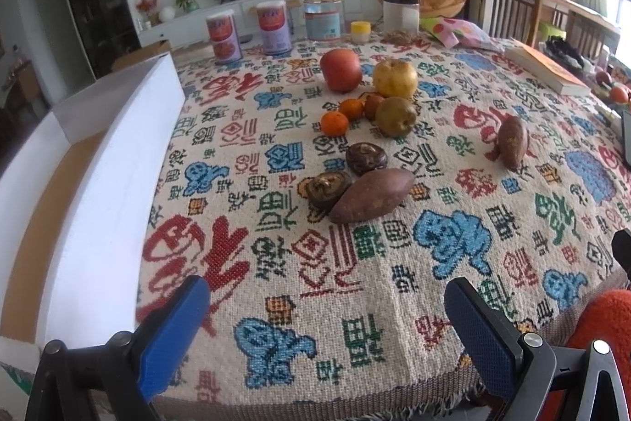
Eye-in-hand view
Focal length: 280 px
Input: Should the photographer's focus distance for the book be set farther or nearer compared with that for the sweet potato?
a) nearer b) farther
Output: b
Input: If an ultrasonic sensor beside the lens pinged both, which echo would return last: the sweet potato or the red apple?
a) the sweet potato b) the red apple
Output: b
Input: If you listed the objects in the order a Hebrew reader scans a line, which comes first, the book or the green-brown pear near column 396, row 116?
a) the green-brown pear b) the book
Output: b
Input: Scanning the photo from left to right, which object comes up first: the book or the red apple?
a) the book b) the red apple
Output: b
